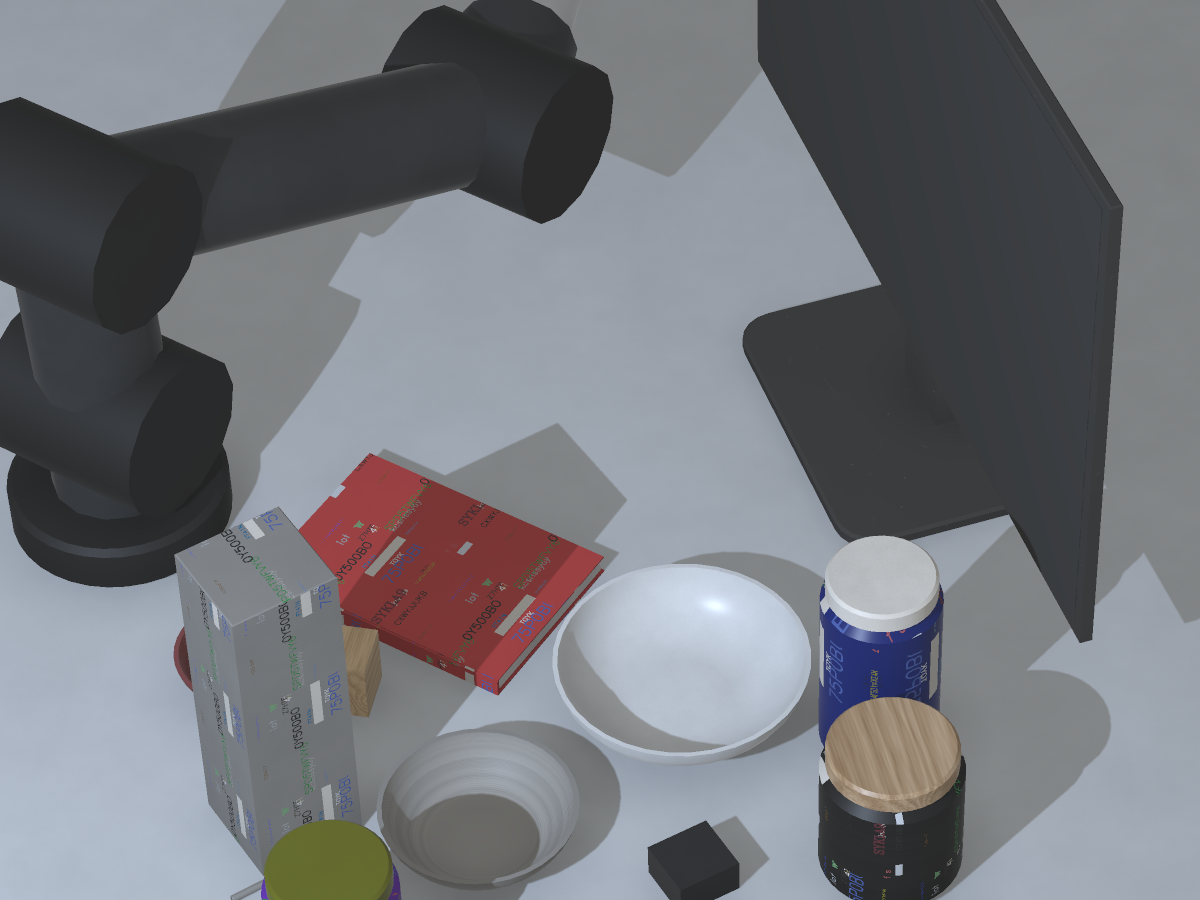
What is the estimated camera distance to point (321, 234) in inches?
122.55

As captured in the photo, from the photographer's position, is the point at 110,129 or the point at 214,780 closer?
the point at 214,780

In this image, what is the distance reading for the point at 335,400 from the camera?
300.0cm

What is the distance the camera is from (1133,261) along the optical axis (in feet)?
10.077

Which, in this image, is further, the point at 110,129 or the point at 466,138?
the point at 110,129

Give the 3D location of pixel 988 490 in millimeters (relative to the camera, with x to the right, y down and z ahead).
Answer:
(247, 26, 2912)

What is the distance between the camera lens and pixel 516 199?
2921 mm

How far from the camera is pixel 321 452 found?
2.967 meters

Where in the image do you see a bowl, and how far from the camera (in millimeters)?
(681, 663), 2824 millimeters

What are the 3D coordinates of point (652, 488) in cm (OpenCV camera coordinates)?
(3.4, 2.5, 293.6)

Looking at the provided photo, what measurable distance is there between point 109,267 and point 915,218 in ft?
1.671

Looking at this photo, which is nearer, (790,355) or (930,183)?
(930,183)

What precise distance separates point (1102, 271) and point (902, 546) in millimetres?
252

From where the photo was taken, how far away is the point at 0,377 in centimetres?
283.7

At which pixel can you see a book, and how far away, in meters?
(446, 572), 2.871 meters

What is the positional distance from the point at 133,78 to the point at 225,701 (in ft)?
2.396

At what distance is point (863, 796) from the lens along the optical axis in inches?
103.24

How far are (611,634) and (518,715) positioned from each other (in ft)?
0.258

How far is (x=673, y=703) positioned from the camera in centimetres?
280.1
